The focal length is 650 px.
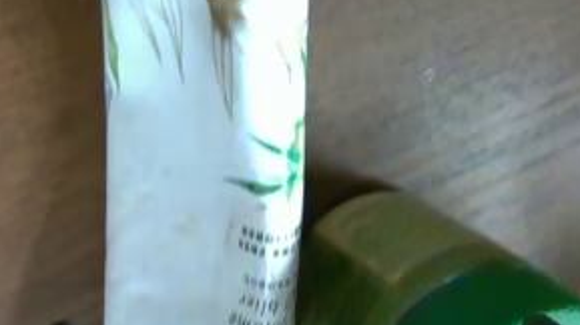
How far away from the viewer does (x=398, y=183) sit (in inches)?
8.89

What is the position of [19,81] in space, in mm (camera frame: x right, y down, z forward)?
(-72, -22, 175)

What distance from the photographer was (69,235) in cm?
19.1

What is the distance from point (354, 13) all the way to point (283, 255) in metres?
0.084

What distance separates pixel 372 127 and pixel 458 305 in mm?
78

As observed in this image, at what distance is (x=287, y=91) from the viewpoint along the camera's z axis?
0.489 ft

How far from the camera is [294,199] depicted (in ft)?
0.522

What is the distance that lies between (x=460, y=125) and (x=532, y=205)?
5.0cm

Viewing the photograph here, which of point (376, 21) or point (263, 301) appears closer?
point (263, 301)

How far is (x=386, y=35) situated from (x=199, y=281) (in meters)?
0.099

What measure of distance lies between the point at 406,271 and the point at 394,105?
67 millimetres

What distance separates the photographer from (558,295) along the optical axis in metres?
0.157

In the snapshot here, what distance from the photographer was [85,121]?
18.4 centimetres

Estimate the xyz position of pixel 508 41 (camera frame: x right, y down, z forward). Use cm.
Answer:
(7.7, -4.3, 22.6)

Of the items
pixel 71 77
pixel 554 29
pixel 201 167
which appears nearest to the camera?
pixel 201 167

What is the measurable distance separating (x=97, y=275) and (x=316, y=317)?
0.217ft

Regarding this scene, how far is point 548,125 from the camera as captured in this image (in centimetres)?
24.3

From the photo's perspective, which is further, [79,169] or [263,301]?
[79,169]

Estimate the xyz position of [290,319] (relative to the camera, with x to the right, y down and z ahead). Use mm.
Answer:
(0, 41, 173)

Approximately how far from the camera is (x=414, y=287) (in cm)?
16.4

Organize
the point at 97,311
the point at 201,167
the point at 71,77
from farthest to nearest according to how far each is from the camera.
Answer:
the point at 97,311 > the point at 71,77 > the point at 201,167

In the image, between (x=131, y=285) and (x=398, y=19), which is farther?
(x=398, y=19)

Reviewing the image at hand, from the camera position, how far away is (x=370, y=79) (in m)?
0.211
